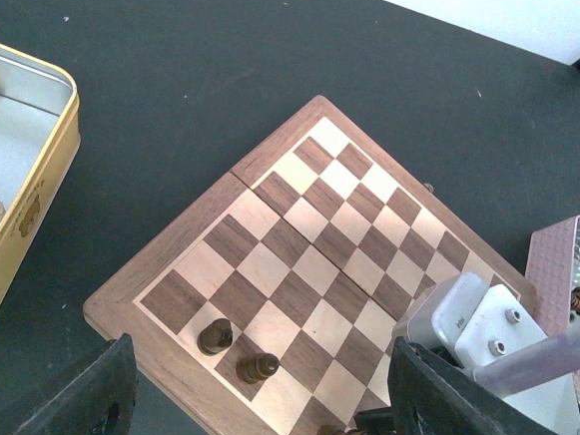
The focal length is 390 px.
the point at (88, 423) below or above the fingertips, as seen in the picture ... below
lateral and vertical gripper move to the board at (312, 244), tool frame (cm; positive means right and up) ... +3.6, -7.2
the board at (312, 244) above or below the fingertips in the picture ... above
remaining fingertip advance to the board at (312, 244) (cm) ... 19.5
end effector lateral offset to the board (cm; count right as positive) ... +3.6
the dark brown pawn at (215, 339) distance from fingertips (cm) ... 12.5
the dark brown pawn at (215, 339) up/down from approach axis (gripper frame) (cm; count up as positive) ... -7.7
